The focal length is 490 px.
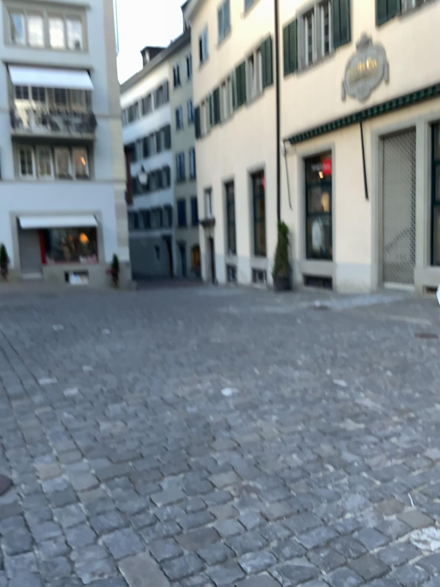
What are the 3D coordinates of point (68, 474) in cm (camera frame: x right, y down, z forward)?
(-81, 102, 267)

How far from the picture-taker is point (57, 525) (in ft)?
7.25

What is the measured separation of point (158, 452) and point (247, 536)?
96 cm

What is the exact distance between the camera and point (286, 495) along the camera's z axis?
95.5 inches

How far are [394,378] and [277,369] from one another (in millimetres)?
1040

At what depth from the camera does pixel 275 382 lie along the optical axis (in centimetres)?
427

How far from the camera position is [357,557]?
77.1 inches

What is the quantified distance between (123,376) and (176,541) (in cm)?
251

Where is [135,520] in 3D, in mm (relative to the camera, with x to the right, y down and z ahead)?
(-379, 1054, 2230)

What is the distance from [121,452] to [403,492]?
1572 millimetres

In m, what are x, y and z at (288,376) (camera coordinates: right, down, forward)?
(0.63, 0.80, 4.45)

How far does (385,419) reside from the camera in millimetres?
3395

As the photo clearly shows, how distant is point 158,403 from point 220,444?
2.91 feet

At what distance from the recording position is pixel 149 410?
3.62m

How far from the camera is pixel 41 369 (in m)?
4.72

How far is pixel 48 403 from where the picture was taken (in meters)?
3.80

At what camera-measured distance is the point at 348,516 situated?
2.24m
